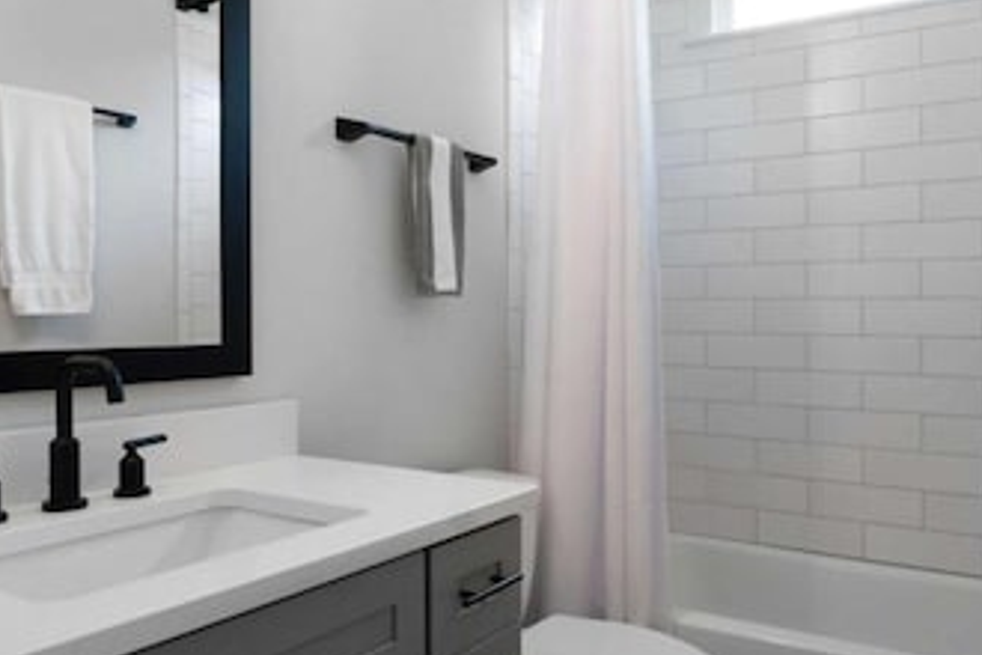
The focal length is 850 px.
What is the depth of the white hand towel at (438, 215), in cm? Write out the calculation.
Opposite edges: (437, 135), (437, 295)
Real span ≈ 36.8 cm
Span in the image = 295 − 135 = 160 px
Distance = focal length × real span / span in the image = 850 × 36.8 / 160 = 195.5 cm
